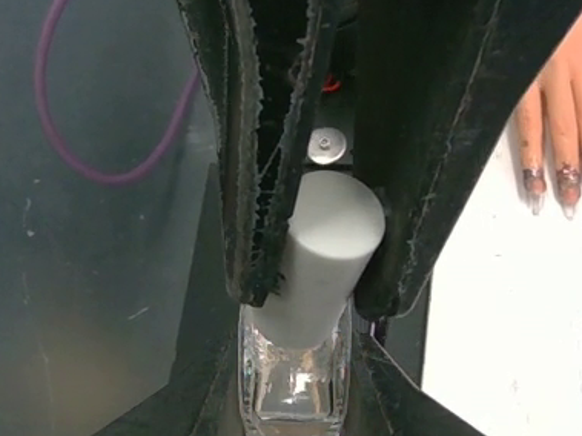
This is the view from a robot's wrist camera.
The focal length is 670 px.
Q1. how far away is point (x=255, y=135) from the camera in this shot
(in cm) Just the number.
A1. 7.9

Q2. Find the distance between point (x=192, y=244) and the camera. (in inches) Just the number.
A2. 19.2

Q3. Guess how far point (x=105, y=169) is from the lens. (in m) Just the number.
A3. 0.527

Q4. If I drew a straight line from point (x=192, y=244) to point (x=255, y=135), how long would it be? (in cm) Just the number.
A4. 41.5

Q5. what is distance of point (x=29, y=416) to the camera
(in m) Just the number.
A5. 0.463

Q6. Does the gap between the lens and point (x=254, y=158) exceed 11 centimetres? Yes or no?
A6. no

